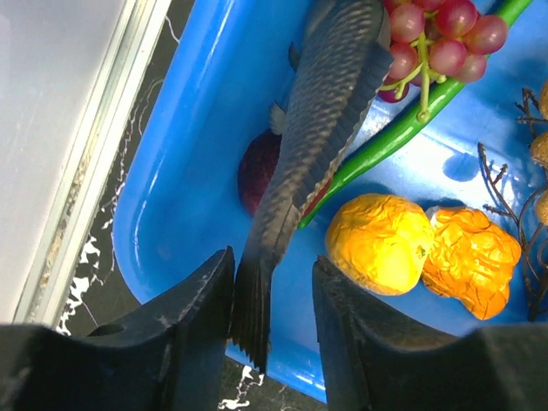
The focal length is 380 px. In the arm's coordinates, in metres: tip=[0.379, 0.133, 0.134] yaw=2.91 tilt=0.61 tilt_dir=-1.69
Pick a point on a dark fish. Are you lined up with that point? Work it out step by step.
Dark fish: at (323, 113)
Spot straight below the gripper: (271, 260)
Error right in the image ≈ 0.019 m
Error up in the image ≈ 0.056 m
Image right, in the arm's axes = (cos(yaw), sin(yaw)) = (cos(2.91), sin(2.91)) = (-0.973, 0.230)
Image up, in the arm's axes = (-sin(yaw), cos(yaw)) = (-0.230, -0.973)
Move = error right × image right + error up × image up = 0.019 × (-0.973, 0.230) + 0.056 × (-0.230, -0.973) = (-0.031, -0.050) m
Goal = tip + move = (0.379, 0.133) + (-0.031, -0.050) = (0.348, 0.083) m
Distance to move = √((-0.031)² + (-0.050)²) = 0.059 m
Lined up (within 0.02 m)? 0.059 ≥ 0.02, so no
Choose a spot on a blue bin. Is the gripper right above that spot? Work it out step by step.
Blue bin: at (175, 174)
Spot straight below the gripper: (271, 260)
Error right in the image ≈ -0.038 m
Error up in the image ≈ 0.033 m
Image right, in the arm's axes = (cos(yaw), sin(yaw)) = (cos(2.91), sin(2.91)) = (-0.973, 0.230)
Image up, in the arm's axes = (-sin(yaw), cos(yaw)) = (-0.230, -0.973)
Move = error right × image right + error up × image up = -0.038 × (-0.973, 0.230) + 0.033 × (-0.230, -0.973) = (0.029, -0.041) m
Goal = tip + move = (0.379, 0.133) + (0.029, -0.041) = (0.408, 0.092) m
Distance to move = √(0.029² + (-0.041)²) = 0.050 m
Lined up (within 0.02 m)? 0.050 ≥ 0.02, so no
